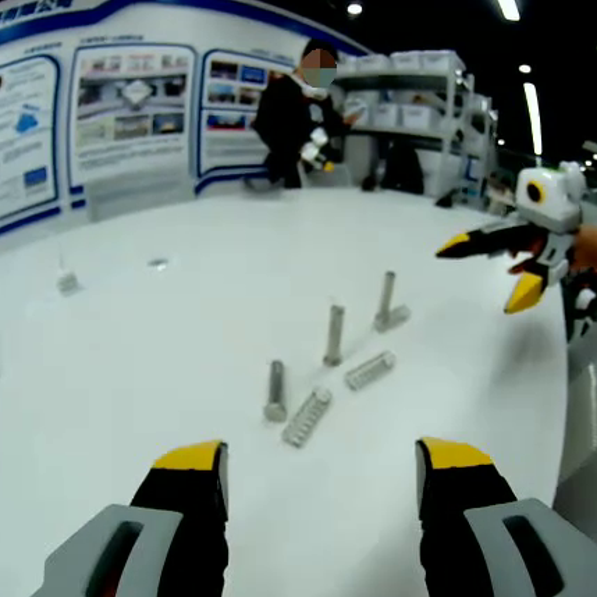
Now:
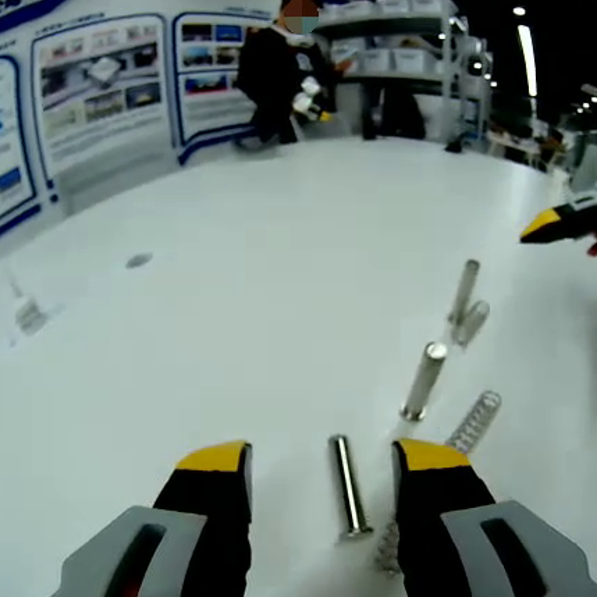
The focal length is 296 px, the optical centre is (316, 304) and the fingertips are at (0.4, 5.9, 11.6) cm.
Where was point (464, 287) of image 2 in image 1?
[384, 292]
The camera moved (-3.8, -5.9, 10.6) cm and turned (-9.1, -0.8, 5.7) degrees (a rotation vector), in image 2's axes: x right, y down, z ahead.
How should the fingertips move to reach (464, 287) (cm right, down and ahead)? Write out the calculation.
Match in image 1: (384, 292)
Lens distortion: too large to triangulate
Depth by eye: about 21.0 cm
Right of the camera: about 11.5 cm
Down from the camera: about -1.3 cm
Offset = (right, down, depth) - fingertips = (11.5, -1.3, 21.0) - (0.4, 5.9, 11.6) = (11.1, -7.2, 9.4) cm
Would closing now pinch that exact spot? no
